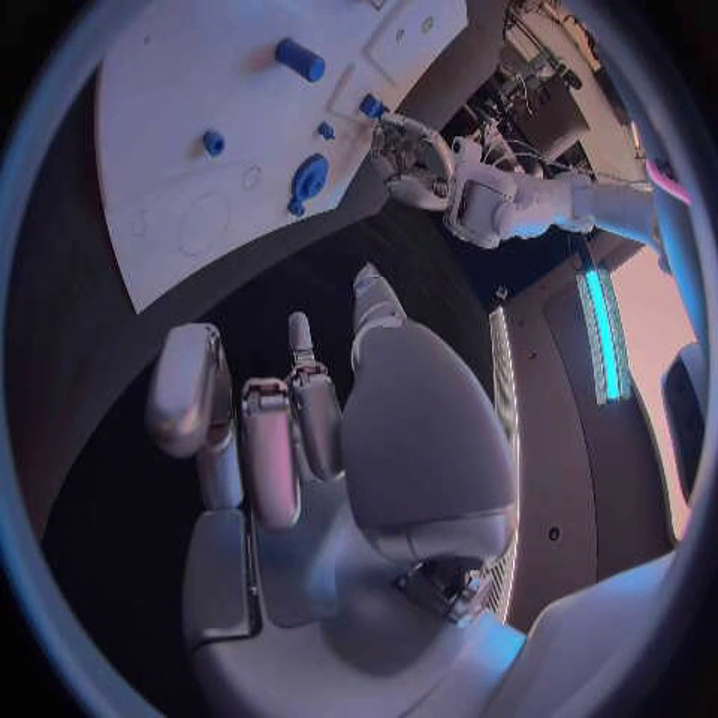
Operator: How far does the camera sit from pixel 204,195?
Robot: It's roughly 13.0 cm from the lens.
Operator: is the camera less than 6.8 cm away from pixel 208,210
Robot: no
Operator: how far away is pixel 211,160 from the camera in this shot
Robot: The depth is 10.9 cm.
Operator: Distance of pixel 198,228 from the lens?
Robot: Depth: 15.1 cm.
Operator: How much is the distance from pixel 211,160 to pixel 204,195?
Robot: Estimated: 3.0 cm.
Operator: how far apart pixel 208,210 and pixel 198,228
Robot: Estimated: 1.9 cm.
